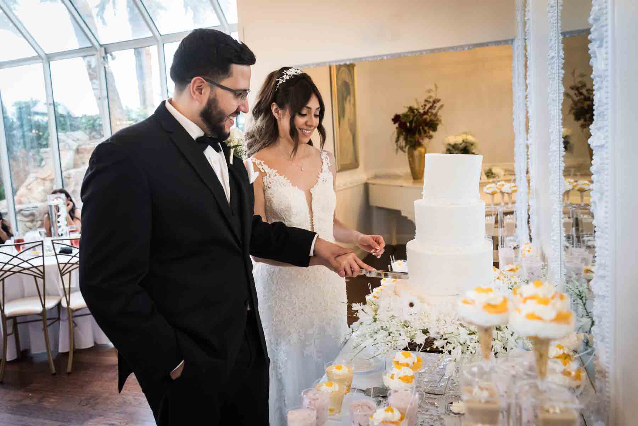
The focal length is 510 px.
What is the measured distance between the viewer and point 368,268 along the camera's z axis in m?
2.08

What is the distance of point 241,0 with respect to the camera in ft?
15.8

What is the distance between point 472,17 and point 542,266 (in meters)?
2.42

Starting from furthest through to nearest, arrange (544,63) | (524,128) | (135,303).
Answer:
(524,128), (544,63), (135,303)

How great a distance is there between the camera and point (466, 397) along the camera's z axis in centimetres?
112

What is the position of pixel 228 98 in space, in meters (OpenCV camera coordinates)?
(-0.29, -0.36, 1.61)

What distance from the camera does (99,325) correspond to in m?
1.39

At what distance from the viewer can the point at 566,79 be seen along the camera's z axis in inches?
68.3

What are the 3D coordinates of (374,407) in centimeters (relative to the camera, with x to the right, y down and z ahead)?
(16, 56, 148)

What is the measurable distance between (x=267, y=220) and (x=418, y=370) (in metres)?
1.17

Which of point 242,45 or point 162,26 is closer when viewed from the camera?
point 242,45

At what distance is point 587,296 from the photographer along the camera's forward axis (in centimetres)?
146

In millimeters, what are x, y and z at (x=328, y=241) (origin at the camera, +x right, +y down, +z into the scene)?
(41, 128, 2285)

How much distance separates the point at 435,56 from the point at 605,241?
3.59 meters

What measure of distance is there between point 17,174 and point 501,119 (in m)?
6.81

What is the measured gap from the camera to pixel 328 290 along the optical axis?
8.48 ft

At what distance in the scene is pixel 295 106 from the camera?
246 cm

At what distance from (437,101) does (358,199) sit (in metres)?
1.14

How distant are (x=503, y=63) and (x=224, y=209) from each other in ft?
11.0

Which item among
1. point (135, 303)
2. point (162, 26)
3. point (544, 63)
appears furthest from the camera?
point (162, 26)

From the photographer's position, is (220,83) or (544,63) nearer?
(220,83)

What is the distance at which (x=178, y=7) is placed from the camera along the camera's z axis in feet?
21.0

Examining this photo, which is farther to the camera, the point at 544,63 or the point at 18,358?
the point at 18,358
